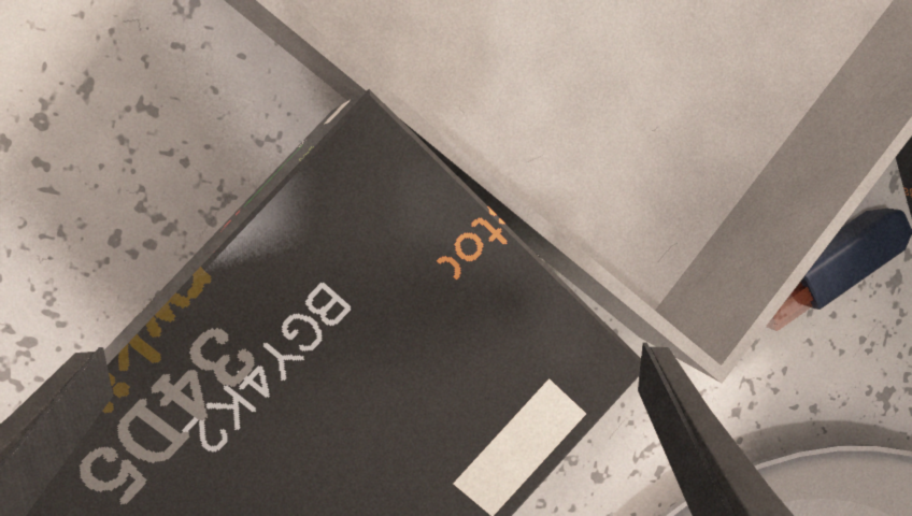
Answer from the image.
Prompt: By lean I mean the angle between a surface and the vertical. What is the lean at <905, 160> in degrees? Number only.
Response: 0

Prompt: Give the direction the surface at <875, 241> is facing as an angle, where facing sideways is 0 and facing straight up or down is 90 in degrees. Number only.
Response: 90

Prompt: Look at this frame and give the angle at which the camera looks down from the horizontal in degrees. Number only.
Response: 75

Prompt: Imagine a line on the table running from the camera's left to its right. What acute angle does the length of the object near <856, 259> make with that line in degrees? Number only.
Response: 31

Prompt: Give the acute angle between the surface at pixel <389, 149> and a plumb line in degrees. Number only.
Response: 90

